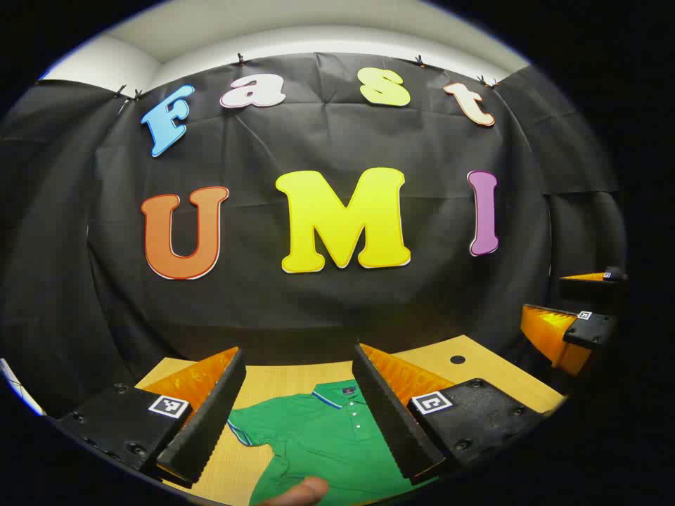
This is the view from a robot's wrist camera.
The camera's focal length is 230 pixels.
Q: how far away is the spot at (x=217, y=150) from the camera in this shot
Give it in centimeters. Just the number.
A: 55.9
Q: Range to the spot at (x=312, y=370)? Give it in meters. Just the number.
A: 0.583
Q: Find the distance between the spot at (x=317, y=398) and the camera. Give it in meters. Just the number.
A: 0.444
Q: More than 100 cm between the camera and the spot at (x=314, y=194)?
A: No.
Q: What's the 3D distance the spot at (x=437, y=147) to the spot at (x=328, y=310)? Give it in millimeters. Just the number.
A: 662
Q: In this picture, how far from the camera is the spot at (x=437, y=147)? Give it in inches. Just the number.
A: 23.6
